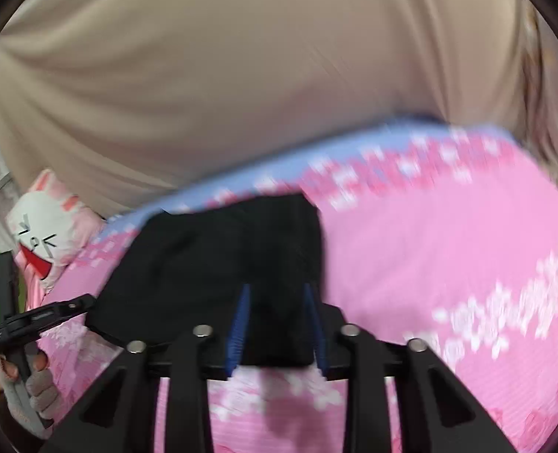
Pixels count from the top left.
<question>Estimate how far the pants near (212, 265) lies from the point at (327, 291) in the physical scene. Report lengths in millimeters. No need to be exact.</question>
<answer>105</answer>
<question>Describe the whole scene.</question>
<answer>A dark piece of fabric, which looks like folded clothing, lies on a bed covered in pink bedding with a white flower pattern. Behind it is a smooth beige headboard, with a patterned cushion at the left. Dark gripper parts reach in from the bottom and left edges.</answer>
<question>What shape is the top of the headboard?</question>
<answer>Its top edge is gently curved.</answer>
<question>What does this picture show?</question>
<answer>A dark folded piece of cloth or clothing lies on a bed with pink floral bedding, with dark gripper parts in the foreground.</answer>
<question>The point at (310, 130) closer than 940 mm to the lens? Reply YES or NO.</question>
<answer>YES</answer>
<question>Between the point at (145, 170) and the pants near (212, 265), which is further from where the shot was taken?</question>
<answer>point at (145, 170)</answer>
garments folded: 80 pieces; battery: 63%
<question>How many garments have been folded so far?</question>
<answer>80 pieces</answer>
